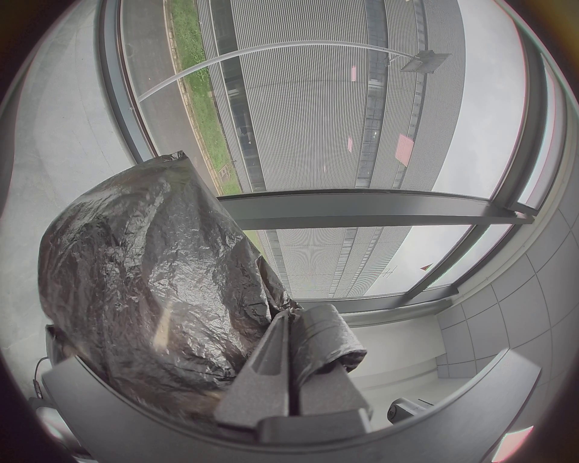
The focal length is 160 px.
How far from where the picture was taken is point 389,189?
1.967 ft

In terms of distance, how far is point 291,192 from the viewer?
612 mm

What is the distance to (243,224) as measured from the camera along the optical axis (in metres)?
0.590

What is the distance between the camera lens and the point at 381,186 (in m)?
0.603

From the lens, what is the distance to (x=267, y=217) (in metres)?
0.565

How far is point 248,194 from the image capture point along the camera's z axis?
625 mm
